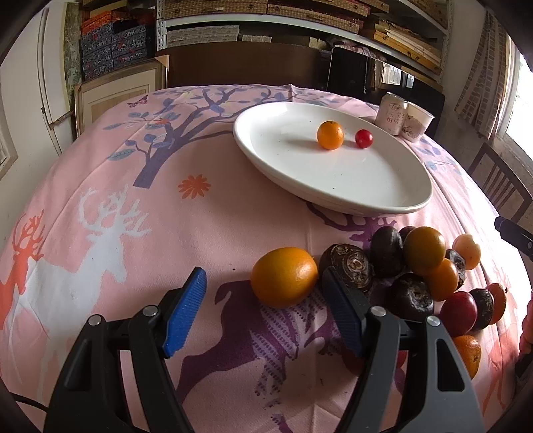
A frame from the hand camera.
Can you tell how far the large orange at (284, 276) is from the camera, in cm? Depth: 10.5 cm.
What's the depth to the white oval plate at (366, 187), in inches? I'd say 8.1 in.
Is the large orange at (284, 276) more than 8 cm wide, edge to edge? No.
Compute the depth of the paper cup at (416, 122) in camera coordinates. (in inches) Its depth is about 12.6 in.
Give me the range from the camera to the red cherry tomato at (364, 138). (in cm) Roughly 26.3 cm.
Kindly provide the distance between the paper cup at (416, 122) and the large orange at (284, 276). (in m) The distance is about 0.463 m.
